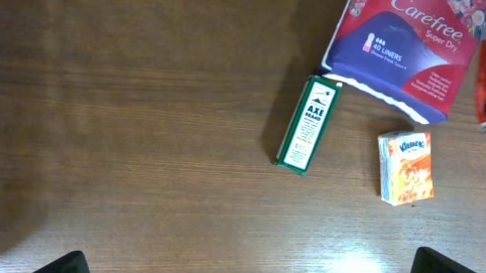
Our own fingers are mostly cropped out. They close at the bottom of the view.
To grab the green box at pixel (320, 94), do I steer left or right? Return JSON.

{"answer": "right"}

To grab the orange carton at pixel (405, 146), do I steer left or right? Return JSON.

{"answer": "right"}

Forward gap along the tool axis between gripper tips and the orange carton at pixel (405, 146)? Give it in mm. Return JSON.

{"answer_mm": 235}

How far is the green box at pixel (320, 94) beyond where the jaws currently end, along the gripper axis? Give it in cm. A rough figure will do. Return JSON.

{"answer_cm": 24}

